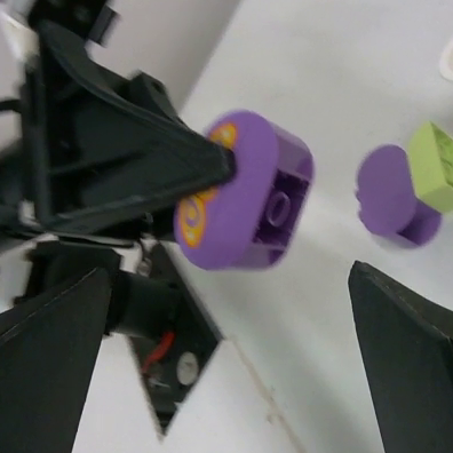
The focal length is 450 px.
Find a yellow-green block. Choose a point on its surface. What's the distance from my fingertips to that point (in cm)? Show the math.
Where the fingertips would meet: at (228, 274), depth ≈ 14.9 cm
Yellow-green block: at (440, 165), depth ≈ 25.7 cm
Ahead = object depth − fingertip depth = 25.7 − 14.9 = 10.8 cm
Right of the fingertips ≈ 11.7 cm
Down from the fingertips ≈ -4.8 cm
Total distance = √(ahead² + right² + down²) = √(10.8² + 11.7² + (-4.8)²) = 16.6 cm
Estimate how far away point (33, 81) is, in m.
0.218
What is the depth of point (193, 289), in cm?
47.4
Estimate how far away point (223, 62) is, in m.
0.597
